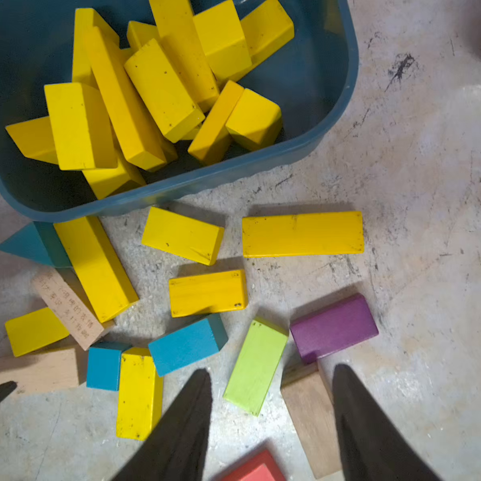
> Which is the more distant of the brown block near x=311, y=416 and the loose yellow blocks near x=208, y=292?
the loose yellow blocks
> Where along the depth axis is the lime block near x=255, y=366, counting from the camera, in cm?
20.2cm
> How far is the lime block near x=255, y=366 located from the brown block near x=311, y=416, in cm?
4.9cm
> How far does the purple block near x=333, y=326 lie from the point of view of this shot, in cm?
19.7cm
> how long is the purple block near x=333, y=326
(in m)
0.058m
